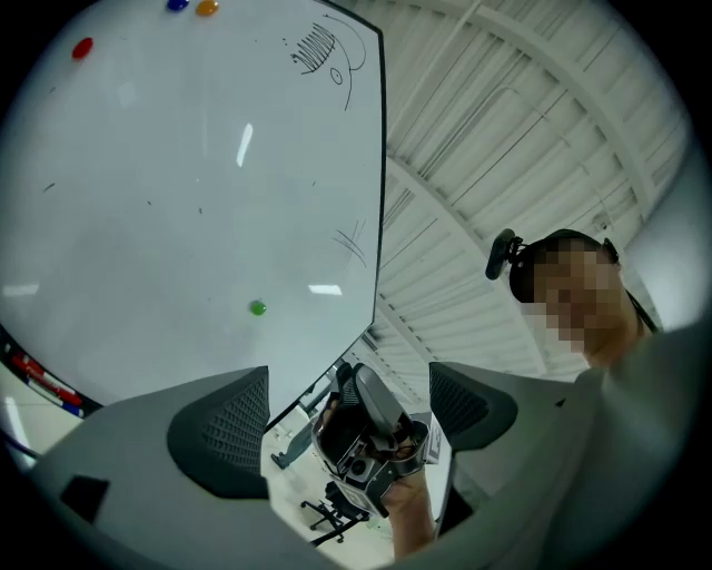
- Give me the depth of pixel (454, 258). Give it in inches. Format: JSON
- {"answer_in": 64.4}
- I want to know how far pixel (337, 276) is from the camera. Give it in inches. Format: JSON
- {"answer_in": 20.2}
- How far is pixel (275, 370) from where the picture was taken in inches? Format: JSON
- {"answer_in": 18.1}
